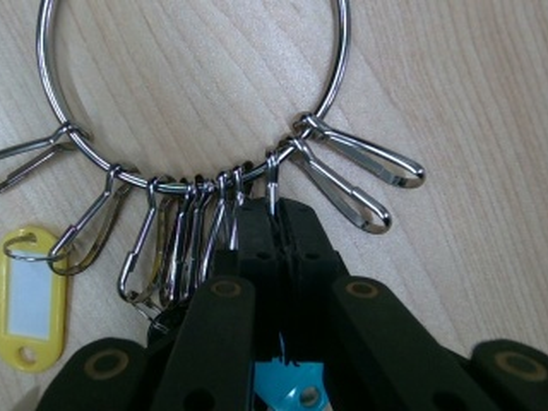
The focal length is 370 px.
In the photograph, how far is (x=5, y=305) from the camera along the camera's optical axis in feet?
0.349

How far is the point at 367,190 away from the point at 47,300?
0.102 meters

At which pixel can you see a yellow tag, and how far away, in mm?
[31, 300], 107 mm

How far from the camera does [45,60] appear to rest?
0.099 metres

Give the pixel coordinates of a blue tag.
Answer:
(286, 384)

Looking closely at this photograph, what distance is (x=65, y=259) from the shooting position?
107 mm

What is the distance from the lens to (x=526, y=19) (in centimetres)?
10.9

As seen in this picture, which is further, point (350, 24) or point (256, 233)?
point (350, 24)

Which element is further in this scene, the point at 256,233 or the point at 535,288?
the point at 535,288

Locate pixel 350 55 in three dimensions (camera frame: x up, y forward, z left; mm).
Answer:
(42, 107, -21)

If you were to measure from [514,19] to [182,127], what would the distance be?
9.8 cm

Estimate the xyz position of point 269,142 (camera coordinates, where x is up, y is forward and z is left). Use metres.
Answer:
(0.018, 0.109, 0.002)

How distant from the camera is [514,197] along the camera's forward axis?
0.117 m

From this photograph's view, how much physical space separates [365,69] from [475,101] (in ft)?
0.108

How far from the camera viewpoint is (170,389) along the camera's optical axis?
4.7 centimetres

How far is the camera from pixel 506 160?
0.115 meters

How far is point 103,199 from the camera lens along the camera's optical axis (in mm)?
105

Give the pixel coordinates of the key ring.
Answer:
(194, 184)

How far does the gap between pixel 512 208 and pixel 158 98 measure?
110 millimetres
